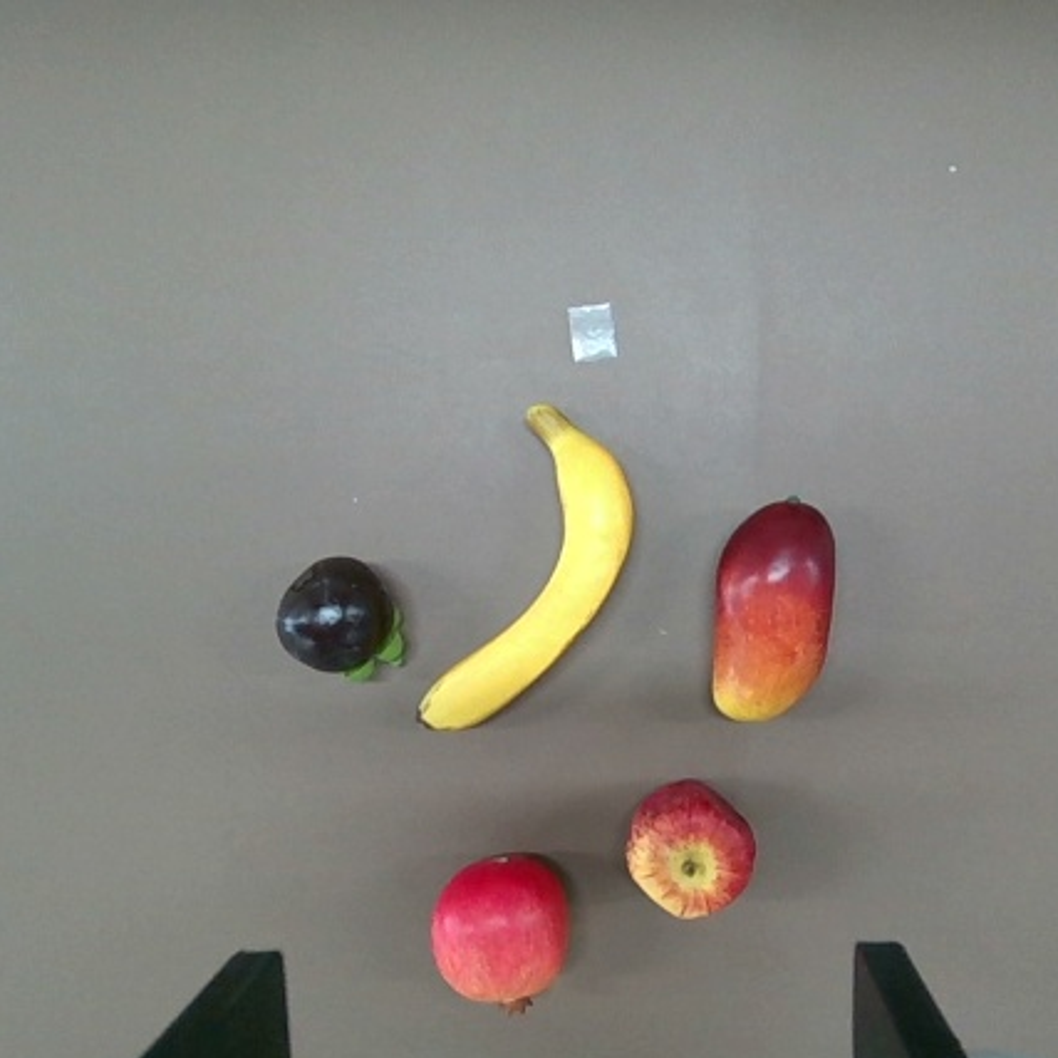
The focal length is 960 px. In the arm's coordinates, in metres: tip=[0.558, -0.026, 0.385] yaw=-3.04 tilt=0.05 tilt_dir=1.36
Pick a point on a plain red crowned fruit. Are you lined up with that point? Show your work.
Plain red crowned fruit: pixel (499, 918)
Going straight down, the gripper lands at: (630, 622)
Gap right in the picture ≈ -0.072 m
Gap up in the picture ≈ -0.150 m
Picture right, in the arm's axes = (cos(yaw), sin(yaw)) = (cos(-3.04), sin(-3.04)) = (-0.995, -0.101)
Picture up, in the arm's axes = (-sin(yaw), cos(yaw)) = (0.101, -0.995)
Move = gap right × picture right + gap up × picture up = -0.072 × (-0.995, -0.101) + (-0.150) × (0.101, -0.995) = (0.056, 0.157) m
Target = tip + move = (0.558, -0.026) + (0.056, 0.157) = (0.614, 0.131) m
Length of the move = √(0.056² + 0.157²) = 0.167 m
Lined up (within 0.02 m)? 0.167 ≥ 0.02, so no
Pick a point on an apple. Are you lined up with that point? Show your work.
Apple: pixel (692, 843)
Going straight down, the gripper lands at: (630, 622)
Gap right in the picture ≈ 0.033 m
Gap up in the picture ≈ -0.110 m
Picture right, in the arm's axes = (cos(yaw), sin(yaw)) = (cos(-3.04), sin(-3.04)) = (-0.995, -0.101)
Picture up, in the arm's axes = (-sin(yaw), cos(yaw)) = (0.101, -0.995)
Move = gap right × picture right + gap up × picture up = 0.033 × (-0.995, -0.101) + (-0.110) × (0.101, -0.995) = (-0.044, 0.106) m
Target = tip + move = (0.558, -0.026) + (-0.044, 0.106) = (0.514, 0.080) m
Length of the move = √((-0.044)² + 0.106²) = 0.115 m
Lined up (within 0.02 m)? 0.115 ≥ 0.02, so no
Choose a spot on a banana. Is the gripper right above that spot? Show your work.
Banana: pixel (511, 662)
Going straight down, the gripper lands at: (630, 622)
Gap right in the picture ≈ -0.064 m
Gap up in the picture ≈ -0.016 m
Picture right, in the arm's axes = (cos(yaw), sin(yaw)) = (cos(-3.04), sin(-3.04)) = (-0.995, -0.101)
Picture up, in the arm's axes = (-sin(yaw), cos(yaw)) = (0.101, -0.995)
Move = gap right × picture right + gap up × picture up = -0.064 × (-0.995, -0.101) + (-0.016) × (0.101, -0.995) = (0.062, 0.022) m
Target = tip + move = (0.558, -0.026) + (0.062, 0.022) = (0.620, -0.004) m
Length of the move = √(0.062² + 0.022²) = 0.066 m
Lined up (within 0.02 m)? 0.066 ≥ 0.02, so no
